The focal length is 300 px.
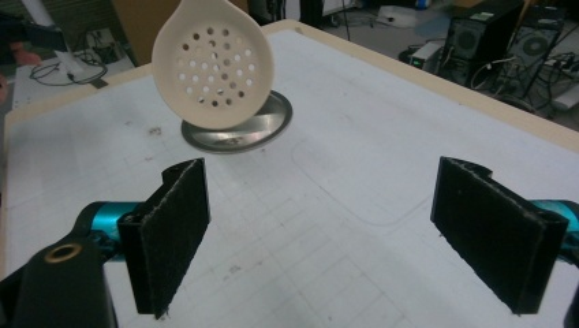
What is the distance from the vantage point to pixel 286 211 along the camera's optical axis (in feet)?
0.922

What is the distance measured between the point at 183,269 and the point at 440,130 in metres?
0.344

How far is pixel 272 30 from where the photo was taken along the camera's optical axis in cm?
67.6

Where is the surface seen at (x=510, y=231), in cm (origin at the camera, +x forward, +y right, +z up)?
(6.9, 5.1, -1.6)

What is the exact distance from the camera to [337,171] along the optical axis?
31.3 centimetres

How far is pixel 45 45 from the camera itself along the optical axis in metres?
0.326

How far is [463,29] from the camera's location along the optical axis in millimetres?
1424

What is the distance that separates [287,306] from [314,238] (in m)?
0.061

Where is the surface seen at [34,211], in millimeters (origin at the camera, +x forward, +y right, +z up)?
(306, -265, -50)

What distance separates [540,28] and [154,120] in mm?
1661

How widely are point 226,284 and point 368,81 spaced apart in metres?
0.348

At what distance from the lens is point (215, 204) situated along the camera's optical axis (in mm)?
293

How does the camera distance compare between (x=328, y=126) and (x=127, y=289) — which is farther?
(x=328, y=126)

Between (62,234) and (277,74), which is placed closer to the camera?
(62,234)

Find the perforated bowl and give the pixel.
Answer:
(213, 64)

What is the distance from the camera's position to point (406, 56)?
1974mm

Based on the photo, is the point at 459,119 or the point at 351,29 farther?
the point at 351,29

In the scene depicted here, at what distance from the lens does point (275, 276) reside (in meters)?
0.234
